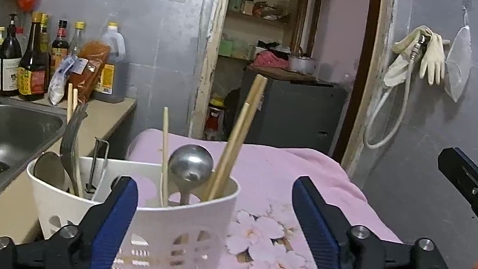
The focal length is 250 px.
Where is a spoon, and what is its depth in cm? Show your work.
Pixel: (191, 163)
Endpoints: (172, 179), (212, 165)
Size in the image = √((212 − 172)² + (179 − 165)²) = 42 px
Real size ≈ 4.0 cm
Depth = focal length × real size ÷ size in the image = 250 × 4.0 ÷ 42 = 23.8 cm
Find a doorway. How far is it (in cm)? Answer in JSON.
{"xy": [313, 8], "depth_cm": 191.0}
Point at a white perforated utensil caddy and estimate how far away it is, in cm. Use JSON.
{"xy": [168, 258], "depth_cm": 18.8}
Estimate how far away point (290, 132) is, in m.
1.351
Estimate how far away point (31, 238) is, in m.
0.226
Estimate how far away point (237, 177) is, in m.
0.479
